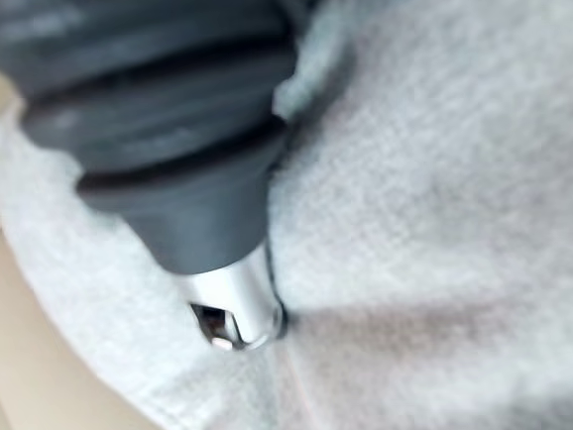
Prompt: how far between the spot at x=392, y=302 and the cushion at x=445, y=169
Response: 3.1 cm

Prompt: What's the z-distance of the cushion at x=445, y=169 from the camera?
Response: 6.2 cm

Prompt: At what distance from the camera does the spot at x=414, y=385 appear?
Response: 6.6 cm

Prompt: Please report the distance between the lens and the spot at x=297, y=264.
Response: 7.5 cm

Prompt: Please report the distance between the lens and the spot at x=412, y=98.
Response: 6.4 cm

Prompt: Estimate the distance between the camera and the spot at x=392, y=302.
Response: 6.8 cm

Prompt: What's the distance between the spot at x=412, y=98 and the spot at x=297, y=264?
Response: 4.5 cm

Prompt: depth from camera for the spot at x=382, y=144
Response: 6.6 cm

